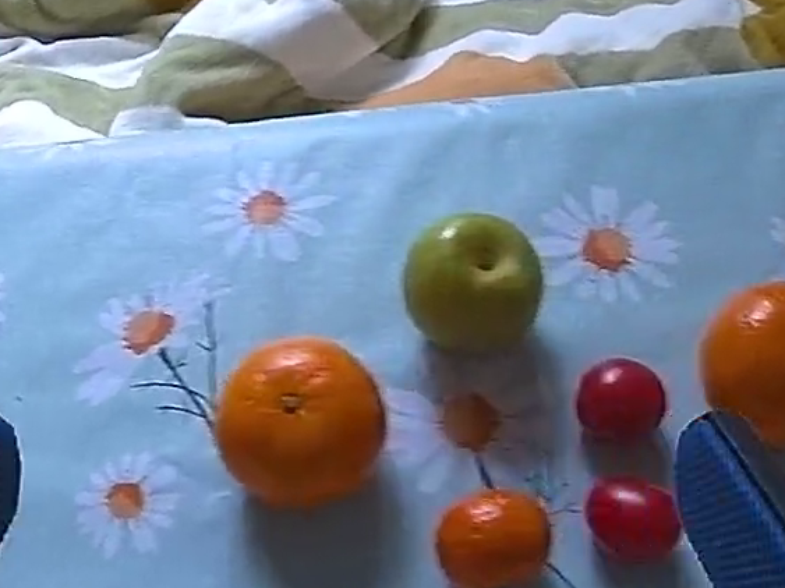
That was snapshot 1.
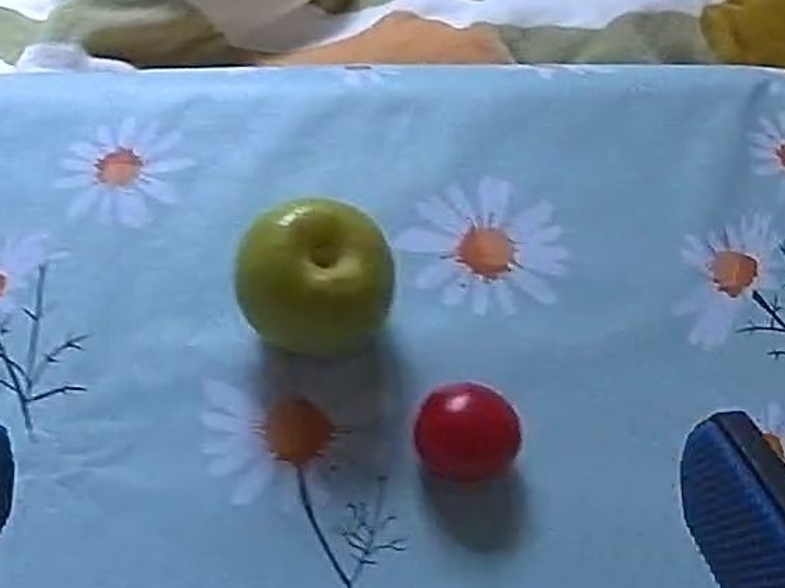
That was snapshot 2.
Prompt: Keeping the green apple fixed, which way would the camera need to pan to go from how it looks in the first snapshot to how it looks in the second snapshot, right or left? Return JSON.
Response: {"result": "right"}

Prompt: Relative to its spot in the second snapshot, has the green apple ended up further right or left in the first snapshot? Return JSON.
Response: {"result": "right"}

